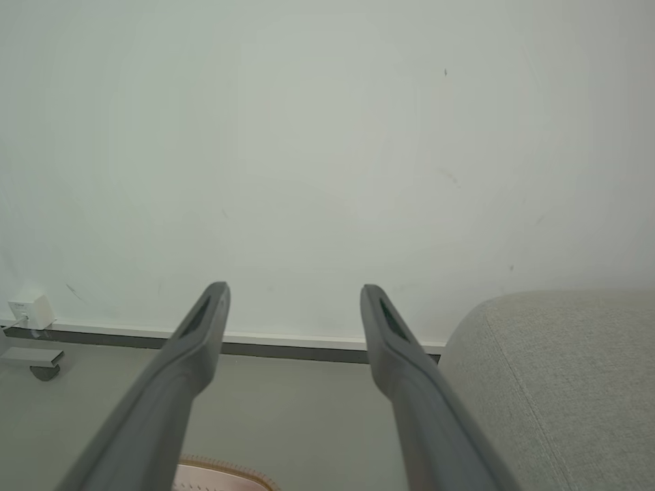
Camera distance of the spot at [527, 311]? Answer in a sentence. It's 38.9 cm away.
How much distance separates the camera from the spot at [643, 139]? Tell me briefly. Looks like 54.7 cm.
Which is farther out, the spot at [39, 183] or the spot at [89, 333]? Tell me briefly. Farther: the spot at [89, 333]
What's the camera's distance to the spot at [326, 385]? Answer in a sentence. It's roughly 72.4 cm from the lens.
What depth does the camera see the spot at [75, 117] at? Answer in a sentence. I'd estimate 62.6 cm.
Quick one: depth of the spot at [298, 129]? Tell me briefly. Approximately 59.7 cm.
